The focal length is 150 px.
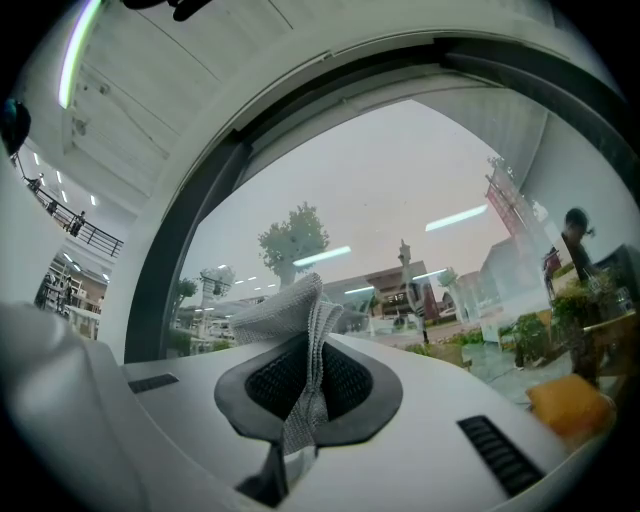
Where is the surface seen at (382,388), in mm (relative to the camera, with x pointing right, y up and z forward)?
(37, -75, 65)

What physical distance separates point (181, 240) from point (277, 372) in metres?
0.699

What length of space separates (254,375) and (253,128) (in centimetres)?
140.8

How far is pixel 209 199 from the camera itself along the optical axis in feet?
2.185

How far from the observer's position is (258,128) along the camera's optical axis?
90.1cm

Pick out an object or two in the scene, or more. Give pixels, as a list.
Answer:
- cloth (291, 306)

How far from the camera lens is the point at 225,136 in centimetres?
84.8

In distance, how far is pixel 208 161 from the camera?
69.7cm

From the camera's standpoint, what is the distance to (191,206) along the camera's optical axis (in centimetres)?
57.1

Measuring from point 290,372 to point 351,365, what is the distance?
0.136 feet

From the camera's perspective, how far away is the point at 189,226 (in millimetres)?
546

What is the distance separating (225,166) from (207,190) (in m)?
0.262

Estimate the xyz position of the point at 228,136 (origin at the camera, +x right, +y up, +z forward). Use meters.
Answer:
(-0.665, 0.896, 0.854)

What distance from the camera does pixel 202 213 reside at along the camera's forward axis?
2.021 ft

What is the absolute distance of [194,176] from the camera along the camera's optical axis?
613 mm
